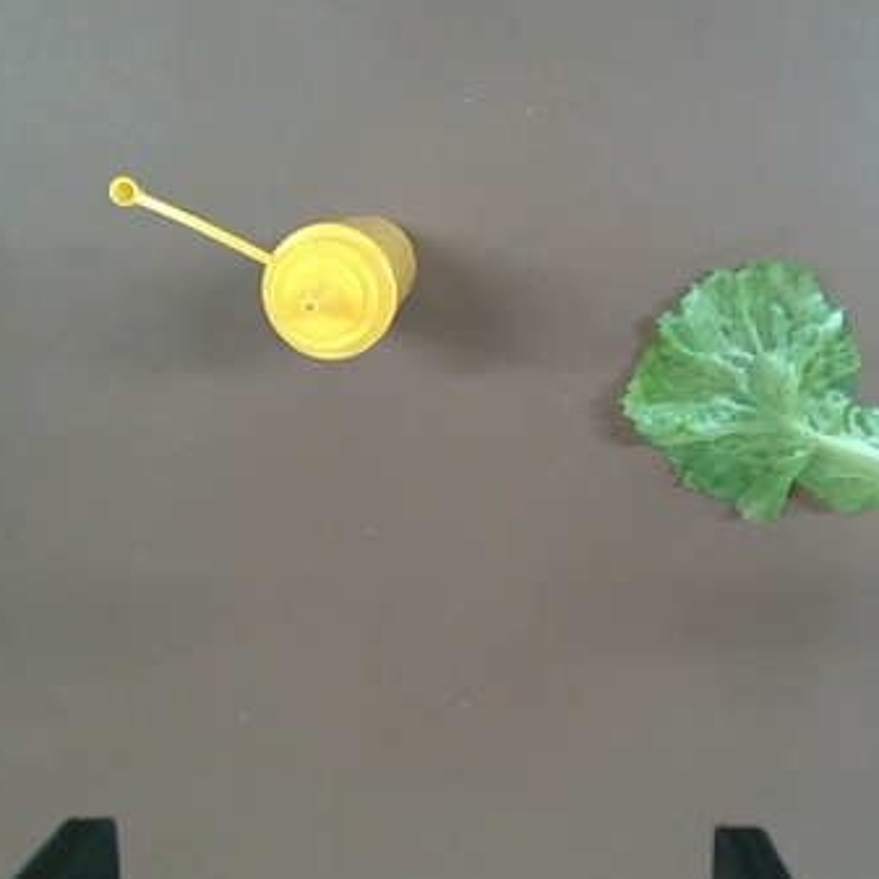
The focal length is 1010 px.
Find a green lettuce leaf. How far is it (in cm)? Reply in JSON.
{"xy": [742, 387], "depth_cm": 49.0}
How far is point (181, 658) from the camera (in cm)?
54.5
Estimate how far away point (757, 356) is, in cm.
48.8
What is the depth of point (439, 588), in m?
0.535
